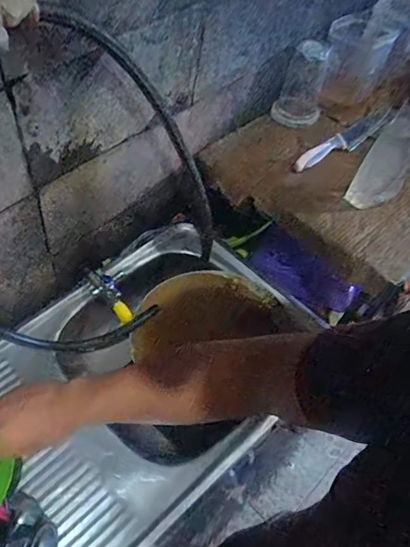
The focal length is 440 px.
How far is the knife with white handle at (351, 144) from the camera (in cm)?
80.8
